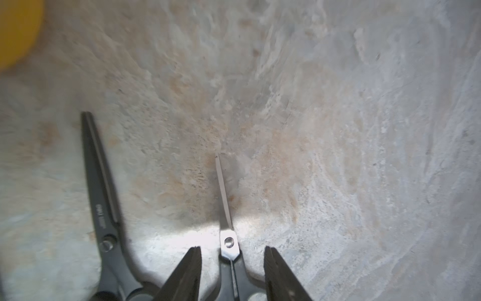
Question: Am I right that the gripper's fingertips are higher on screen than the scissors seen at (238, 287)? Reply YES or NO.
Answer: YES

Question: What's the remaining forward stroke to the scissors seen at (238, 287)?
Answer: 0.007 metres

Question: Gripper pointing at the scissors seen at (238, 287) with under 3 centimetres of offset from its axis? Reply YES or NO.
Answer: NO

